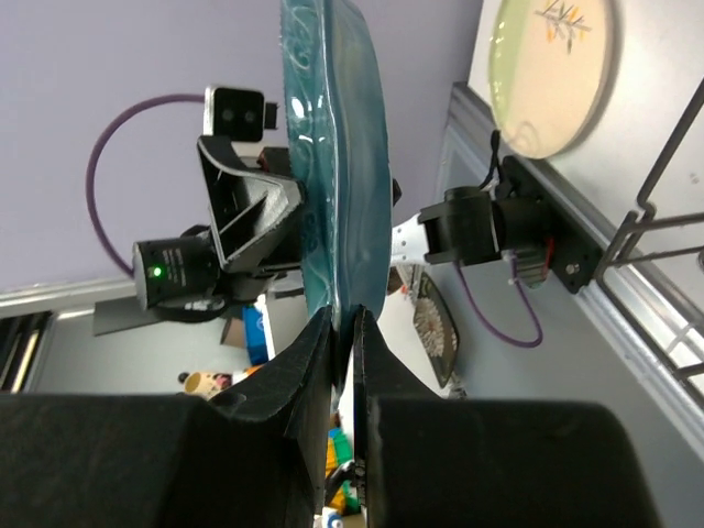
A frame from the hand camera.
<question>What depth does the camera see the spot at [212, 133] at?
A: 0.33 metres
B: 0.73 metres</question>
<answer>A: 0.33 metres</answer>
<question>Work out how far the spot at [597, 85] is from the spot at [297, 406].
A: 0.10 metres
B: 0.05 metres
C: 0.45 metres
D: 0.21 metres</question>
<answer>C: 0.45 metres</answer>
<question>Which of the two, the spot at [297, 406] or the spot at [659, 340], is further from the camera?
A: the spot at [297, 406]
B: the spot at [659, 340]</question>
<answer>B: the spot at [659, 340]</answer>
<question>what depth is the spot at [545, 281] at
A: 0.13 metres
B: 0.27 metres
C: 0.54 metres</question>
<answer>C: 0.54 metres</answer>
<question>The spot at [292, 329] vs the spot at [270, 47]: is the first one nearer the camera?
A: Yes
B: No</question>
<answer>B: No</answer>
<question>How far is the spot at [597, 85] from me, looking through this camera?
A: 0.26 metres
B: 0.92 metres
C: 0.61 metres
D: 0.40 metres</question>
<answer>D: 0.40 metres</answer>
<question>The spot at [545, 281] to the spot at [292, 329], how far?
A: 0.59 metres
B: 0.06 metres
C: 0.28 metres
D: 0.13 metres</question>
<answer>A: 0.59 metres</answer>
